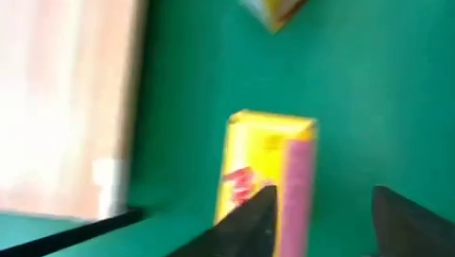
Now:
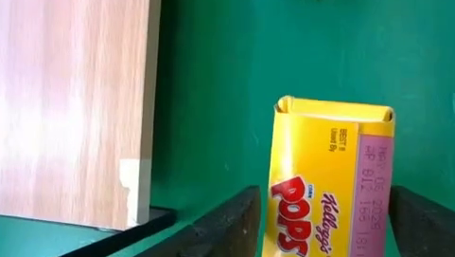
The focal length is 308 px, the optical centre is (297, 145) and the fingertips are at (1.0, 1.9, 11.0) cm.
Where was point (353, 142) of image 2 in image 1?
[283, 144]
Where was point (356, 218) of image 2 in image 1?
[286, 196]
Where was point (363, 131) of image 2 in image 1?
[290, 137]
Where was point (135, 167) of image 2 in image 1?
[109, 167]
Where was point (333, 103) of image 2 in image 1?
[275, 117]
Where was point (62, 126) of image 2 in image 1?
[47, 129]
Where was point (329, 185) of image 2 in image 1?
[266, 173]
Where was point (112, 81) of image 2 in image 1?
[94, 90]
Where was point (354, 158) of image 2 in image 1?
[284, 155]
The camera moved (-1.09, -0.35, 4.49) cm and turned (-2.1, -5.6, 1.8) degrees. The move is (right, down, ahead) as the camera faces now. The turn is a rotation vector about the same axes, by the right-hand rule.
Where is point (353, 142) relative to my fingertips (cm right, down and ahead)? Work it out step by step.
In image 1: (283, 144)
Lens distortion: small
Without the rotation = (283, 144) rotated by (2.1, 5.6, -1.8) degrees = (313, 133)
Shift in x = 313 - 353 = -40 px
Pixels from centre = 313 - 297 = 16 px
Depth = (focal length × move right - pixels from centre × move ahead) / shift = (308 × (-1.09) - 16 × 4.49) / (-40) = (-335.72 - 71.84) / (-40) = -407.56 / (-40) = 10.2 cm
Right of the camera = (x - centre x) × depth / focal length = (353 - 297) × 10.2 / 308 = 1.9 cm
Down from the camera = (y - centre y) × depth / focal length = (142 - 145) × 10.2 / 308 = -0.1 cm
From the fingertips = (right, down, depth) - fingertips = (1.9, -0.1, 10.2) - (1.0, 1.9, 11.0) = (0.9, -2.0, -0.8) cm
Between the fingers? no
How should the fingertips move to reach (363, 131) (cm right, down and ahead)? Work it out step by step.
In image 1: (290, 137)
Lens distortion: small
Without the rotation = (290, 137) rotated by (2.1, 5.6, -1.8) degrees = (320, 125)
Shift in x = 320 - 363 = -43 px
Pixels from centre = 320 - 297 = 23 px
Depth = (focal length × move right - pixels from centre × move ahead) / shift = (308 × (-1.09) - 23 × 4.49) / (-43) = (-335.72 - 103.27) / (-43) = -438.99 / (-43) = 10.2 cm
Right of the camera = (x - centre x) × depth / focal length = (363 - 297) × 10.2 / 308 = 2.2 cm
Down from the camera = (y - centre y) × depth / focal length = (131 - 145) × 10.2 / 308 = -0.5 cm
From the fingertips = (right, down, depth) - fingertips = (2.2, -0.5, 10.2) - (1.0, 1.9, 11.0) = (1.2, -2.4, -0.8) cm
Between the fingers? no
